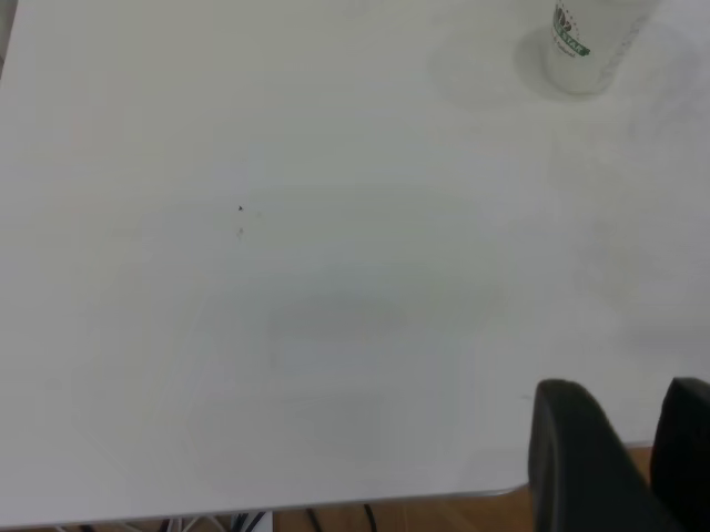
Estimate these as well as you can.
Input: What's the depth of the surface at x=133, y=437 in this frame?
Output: ~18.6 inches.
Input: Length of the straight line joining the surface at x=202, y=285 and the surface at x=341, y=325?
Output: ~4.4 inches.
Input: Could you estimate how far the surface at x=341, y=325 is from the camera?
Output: ~19.9 inches.
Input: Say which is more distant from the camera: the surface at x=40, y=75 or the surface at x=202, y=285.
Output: The surface at x=40, y=75.
